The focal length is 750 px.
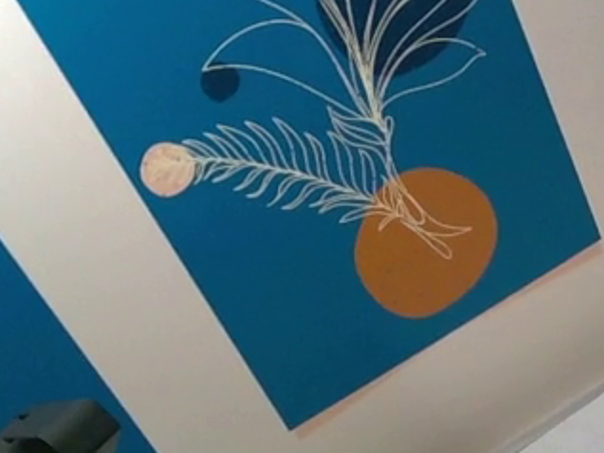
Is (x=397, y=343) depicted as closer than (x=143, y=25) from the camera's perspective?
No

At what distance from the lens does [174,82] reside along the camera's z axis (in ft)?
2.270

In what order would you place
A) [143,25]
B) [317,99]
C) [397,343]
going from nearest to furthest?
[143,25]
[317,99]
[397,343]

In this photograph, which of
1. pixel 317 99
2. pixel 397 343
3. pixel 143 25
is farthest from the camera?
pixel 397 343

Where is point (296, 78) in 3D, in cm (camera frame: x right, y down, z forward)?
(-0.3, -13.9, 71.4)

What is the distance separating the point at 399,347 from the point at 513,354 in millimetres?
143

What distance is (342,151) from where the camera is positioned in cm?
74.0

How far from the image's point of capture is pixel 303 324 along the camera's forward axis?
77.3cm

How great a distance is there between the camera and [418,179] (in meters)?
0.764

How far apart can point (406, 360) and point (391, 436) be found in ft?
0.302

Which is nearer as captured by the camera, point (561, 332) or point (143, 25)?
point (143, 25)

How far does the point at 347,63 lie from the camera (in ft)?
2.365

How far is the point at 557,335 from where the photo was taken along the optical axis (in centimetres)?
84.9

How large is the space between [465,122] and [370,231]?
5.85 inches

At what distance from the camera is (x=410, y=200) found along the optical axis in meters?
0.768

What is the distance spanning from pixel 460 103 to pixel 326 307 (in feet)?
0.819

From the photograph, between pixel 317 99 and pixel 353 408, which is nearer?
pixel 317 99

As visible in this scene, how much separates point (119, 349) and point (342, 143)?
11.53 inches

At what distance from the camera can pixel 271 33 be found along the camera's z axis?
70.0cm

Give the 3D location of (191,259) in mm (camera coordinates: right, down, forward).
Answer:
(-104, 32, 733)

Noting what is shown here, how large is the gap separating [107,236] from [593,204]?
0.519m

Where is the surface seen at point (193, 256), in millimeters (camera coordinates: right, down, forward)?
(-102, 29, 732)

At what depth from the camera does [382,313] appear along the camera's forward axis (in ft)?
2.591
